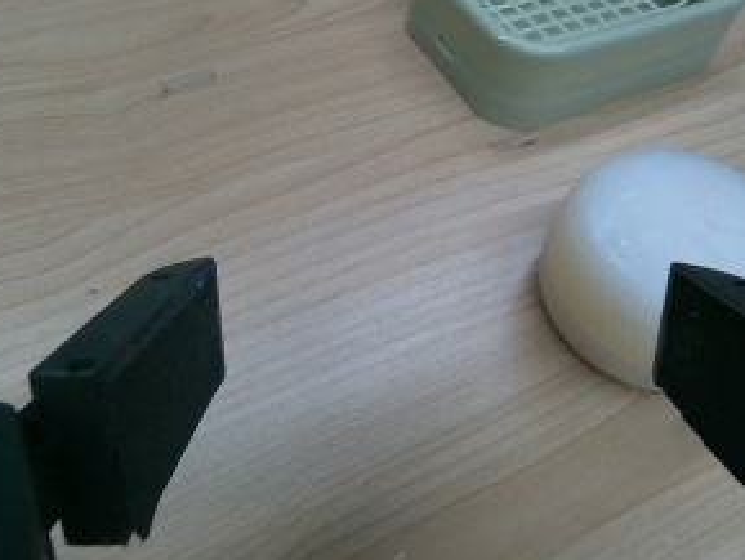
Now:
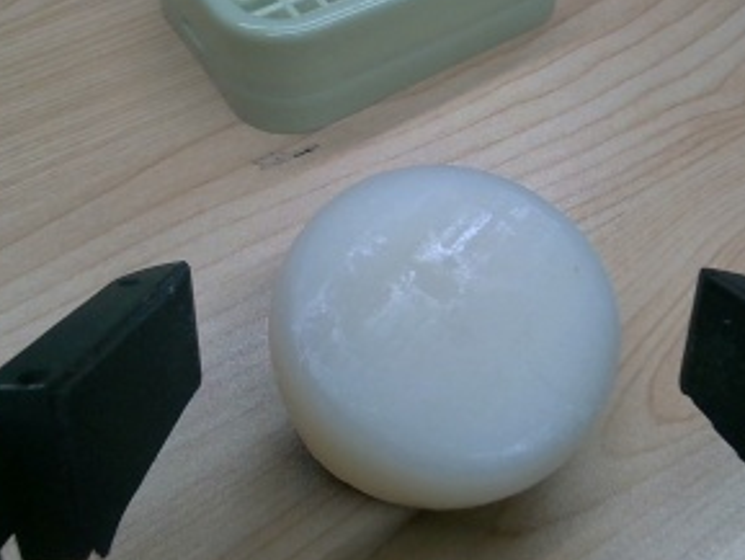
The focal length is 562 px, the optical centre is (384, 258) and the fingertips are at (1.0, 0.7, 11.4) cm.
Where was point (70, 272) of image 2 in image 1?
[364, 204]
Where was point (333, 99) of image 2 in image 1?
[553, 106]
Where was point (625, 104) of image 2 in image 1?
out of view
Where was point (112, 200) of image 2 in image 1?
[387, 159]
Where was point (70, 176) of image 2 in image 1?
[354, 139]
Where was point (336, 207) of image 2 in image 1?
[606, 170]
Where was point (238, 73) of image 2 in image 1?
[491, 77]
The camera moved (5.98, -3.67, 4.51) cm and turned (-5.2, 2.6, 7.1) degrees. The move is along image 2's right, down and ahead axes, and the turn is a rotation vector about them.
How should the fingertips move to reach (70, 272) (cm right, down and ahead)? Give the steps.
Match in image 1: (364, 204)
Lens distortion: small
Corrected for the turn = (364, 204) rotated by (5.2, -2.6, -7.1) degrees = (328, 156)
Parallax in x = 328 − 70 = 258 px
Pixels from centre = 328 − 384 = -56 px
Depth = (focal length × move right − pixels from centre × move ahead) / parallax = (562 × 5.98 − (-56) × 4.51) / 258 = (3360.76 − (-252.56)) / 258 = 3613.32 / 258 = 14.0 cm
Right of the camera = (x − centre x) × depth / focal length = (70 − 384) × 14.0 / 562 = -7.8 cm
Down from the camera = (y − centre y) × depth / focal length = (272 − 258) × 14.0 / 562 = 0.3 cm
Offset = (right, down, depth) − fingertips = (-7.8, 0.3, 14.0) − (1.0, 0.7, 11.4) = (-8.8, -0.4, 2.6) cm
Between the fingers? no
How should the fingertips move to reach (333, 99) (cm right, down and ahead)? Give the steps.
Match in image 1: (553, 106)
Lens distortion: small
Corrected for the turn = (553, 106) rotated by (5.2, -2.6, -7.1) degrees = (507, 33)
Parallax in x = 507 − 333 = 174 px
Pixels from centre = 507 − 384 = 123 px
Depth = (focal length × move right − pixels from centre × move ahead) / parallax = (562 × 5.98 − 123 × 4.51) / 174 = (3360.76 − 554.73) / 174 = 2806.03 / 174 = 16.1 cm
Right of the camera = (x − centre x) × depth / focal length = (333 − 384) × 16.1 / 562 = -1.5 cm
Down from the camera = (y − centre y) × depth / focal length = (99 − 258) × 16.1 / 562 = -4.6 cm
Offset = (right, down, depth) − fingertips = (-1.5, -4.6, 16.1) − (1.0, 0.7, 11.4) = (-2.5, -5.3, 4.7) cm
Between the fingers? no
